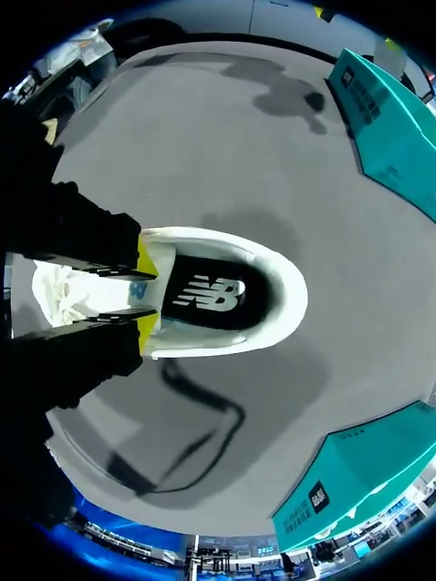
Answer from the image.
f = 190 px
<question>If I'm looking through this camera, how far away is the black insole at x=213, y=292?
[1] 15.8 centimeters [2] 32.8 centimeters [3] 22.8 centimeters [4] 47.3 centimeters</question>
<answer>[1]</answer>
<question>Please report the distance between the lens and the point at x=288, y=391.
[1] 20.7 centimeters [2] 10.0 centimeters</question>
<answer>[1]</answer>
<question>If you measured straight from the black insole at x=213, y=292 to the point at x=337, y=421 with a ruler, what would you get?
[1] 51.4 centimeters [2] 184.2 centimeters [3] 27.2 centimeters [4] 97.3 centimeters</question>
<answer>[3]</answer>
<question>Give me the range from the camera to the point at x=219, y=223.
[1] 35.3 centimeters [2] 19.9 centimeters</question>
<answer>[2]</answer>
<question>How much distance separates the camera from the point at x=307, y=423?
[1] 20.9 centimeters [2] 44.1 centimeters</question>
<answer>[1]</answer>
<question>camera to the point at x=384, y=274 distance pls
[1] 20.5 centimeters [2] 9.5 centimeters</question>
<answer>[1]</answer>
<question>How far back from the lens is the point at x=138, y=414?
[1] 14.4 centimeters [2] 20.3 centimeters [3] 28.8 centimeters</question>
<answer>[2]</answer>
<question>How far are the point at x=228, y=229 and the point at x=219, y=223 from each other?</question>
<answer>1.2 centimeters</answer>
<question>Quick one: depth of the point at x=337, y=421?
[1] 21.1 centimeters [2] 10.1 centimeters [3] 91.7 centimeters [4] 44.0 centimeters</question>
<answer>[1]</answer>
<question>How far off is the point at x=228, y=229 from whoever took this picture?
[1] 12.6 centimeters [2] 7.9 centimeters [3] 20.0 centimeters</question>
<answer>[3]</answer>
